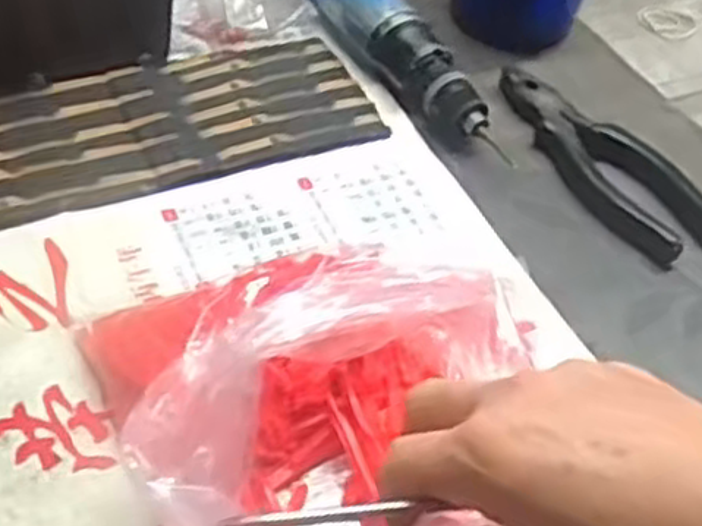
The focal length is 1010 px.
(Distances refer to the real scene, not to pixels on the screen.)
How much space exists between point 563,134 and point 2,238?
0.945ft

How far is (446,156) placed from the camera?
0.538m

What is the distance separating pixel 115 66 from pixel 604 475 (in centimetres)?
39.2

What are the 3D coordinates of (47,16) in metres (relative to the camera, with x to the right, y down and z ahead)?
(-0.158, -0.128, 0.526)

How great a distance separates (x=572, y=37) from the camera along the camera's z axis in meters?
0.633

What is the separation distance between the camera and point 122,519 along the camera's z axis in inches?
14.48

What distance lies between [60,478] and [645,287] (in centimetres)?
28.1

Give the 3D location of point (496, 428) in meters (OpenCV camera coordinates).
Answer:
(0.042, 0.048, 0.292)

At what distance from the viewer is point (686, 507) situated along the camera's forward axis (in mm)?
263

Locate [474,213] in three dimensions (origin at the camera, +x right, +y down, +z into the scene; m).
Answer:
(0.062, -0.025, 0.503)

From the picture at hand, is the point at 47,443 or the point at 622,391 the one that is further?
the point at 47,443

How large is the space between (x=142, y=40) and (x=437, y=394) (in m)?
0.316

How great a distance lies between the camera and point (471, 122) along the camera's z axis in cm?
53.3

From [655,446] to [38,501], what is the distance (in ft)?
0.740

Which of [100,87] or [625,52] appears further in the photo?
[625,52]

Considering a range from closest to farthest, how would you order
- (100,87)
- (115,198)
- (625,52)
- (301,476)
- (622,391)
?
1. (622,391)
2. (301,476)
3. (115,198)
4. (100,87)
5. (625,52)

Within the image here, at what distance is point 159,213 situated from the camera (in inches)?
19.17

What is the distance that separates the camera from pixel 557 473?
277 millimetres

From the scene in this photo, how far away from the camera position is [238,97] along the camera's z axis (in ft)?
1.819

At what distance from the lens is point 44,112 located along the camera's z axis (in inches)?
20.71

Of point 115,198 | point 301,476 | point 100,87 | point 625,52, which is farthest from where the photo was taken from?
point 625,52

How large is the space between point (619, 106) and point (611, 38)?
0.075m

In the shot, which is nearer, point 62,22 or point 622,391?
point 622,391
